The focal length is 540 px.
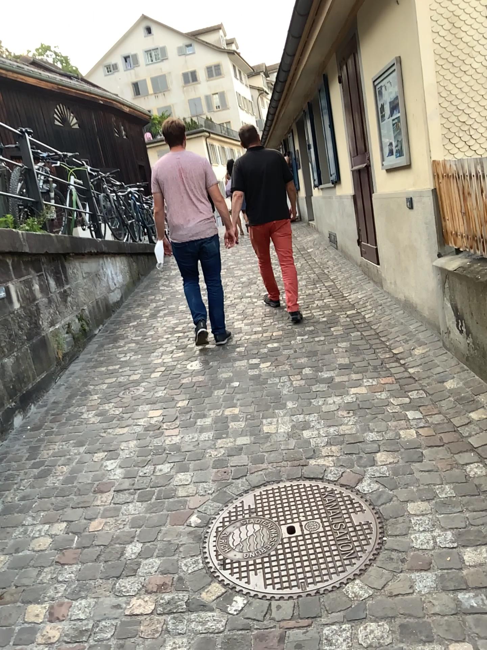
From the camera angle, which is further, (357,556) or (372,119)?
(372,119)

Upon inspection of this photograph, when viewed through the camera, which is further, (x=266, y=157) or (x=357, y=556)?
(x=266, y=157)

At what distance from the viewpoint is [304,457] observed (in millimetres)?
2740

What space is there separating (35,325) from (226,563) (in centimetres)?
288

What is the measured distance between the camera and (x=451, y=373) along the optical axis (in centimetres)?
335

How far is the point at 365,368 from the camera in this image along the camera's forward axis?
3.68 metres

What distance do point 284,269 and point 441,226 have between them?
1.73 meters

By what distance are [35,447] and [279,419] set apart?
1505mm

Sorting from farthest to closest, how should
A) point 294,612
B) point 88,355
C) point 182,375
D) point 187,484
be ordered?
point 88,355 > point 182,375 > point 187,484 > point 294,612

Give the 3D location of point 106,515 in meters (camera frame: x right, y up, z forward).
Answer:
(-0.64, -0.89, 2.52)

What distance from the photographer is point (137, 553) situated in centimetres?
223

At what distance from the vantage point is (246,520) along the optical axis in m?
2.33

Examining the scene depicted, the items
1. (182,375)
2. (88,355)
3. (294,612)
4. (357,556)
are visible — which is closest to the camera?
(294,612)

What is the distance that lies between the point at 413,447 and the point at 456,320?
1.13 meters

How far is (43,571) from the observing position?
7.24 feet

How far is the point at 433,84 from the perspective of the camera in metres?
3.33

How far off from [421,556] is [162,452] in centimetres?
152

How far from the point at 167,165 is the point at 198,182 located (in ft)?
0.91

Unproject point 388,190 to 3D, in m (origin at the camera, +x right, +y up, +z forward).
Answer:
(1.18, 1.09, 4.45)

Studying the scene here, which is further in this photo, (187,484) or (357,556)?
(187,484)

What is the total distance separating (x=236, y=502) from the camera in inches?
97.0

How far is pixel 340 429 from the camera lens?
2.94m

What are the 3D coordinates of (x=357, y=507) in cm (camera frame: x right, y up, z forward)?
(48, -78, 229)
